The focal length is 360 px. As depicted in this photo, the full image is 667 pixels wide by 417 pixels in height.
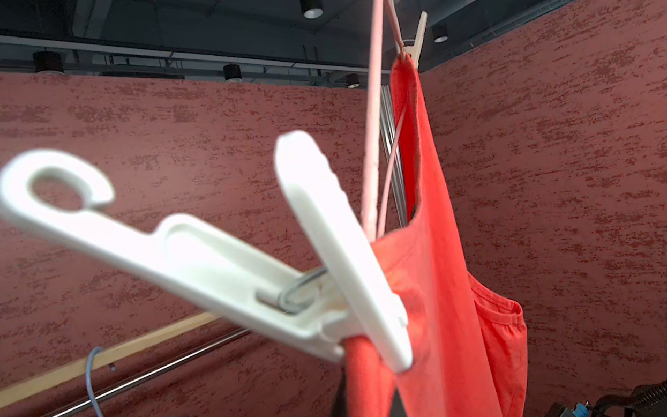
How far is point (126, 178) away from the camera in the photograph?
0.60m

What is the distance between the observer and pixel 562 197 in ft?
2.38

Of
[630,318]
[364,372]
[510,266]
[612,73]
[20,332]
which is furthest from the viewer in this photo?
[510,266]

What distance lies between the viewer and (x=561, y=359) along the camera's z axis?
793 millimetres

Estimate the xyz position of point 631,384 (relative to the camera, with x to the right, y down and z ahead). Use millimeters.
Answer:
(600, 329, 697)

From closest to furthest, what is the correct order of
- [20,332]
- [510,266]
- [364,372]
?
[364,372] < [20,332] < [510,266]

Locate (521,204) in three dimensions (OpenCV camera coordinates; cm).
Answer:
(43.3, -1.0, 79.4)

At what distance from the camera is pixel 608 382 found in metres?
0.73

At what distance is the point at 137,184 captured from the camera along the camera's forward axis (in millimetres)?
614

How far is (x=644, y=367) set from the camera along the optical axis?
674 mm

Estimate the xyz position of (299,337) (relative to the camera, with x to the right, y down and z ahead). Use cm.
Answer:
(-0.6, 2.2, 7.1)

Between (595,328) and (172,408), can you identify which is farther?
(595,328)

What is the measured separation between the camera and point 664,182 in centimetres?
59.1

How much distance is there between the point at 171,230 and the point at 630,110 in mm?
806

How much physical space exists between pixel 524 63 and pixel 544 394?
0.72m

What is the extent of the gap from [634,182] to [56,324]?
0.96m

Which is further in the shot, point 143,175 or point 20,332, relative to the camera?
point 143,175

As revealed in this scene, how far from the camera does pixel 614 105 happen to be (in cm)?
62.2

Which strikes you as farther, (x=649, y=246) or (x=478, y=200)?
(x=478, y=200)

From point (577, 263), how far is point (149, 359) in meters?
0.81

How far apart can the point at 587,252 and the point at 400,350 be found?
820mm

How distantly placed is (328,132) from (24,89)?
0.55 metres

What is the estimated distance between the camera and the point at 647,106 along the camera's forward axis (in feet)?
1.92
